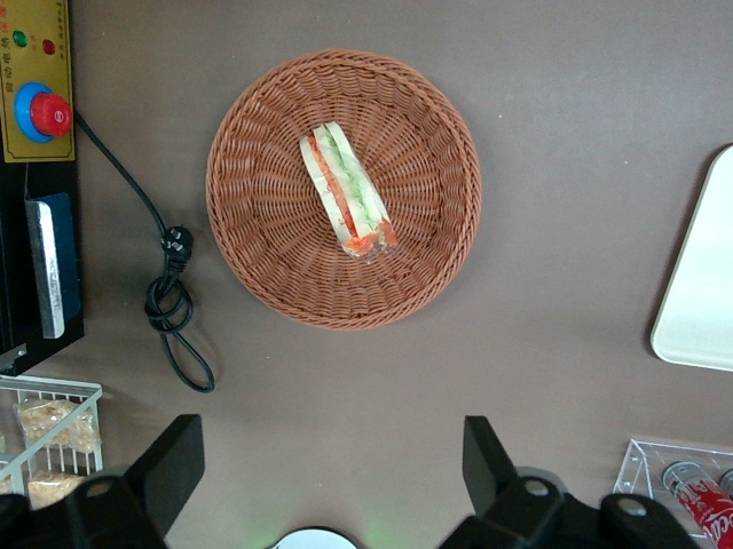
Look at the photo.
Locate any basket and estimate the distance from the camera (inches). If something is missing from the image, reply "absent".

(246,253), 20.1 in

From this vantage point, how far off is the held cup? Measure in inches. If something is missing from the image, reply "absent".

absent

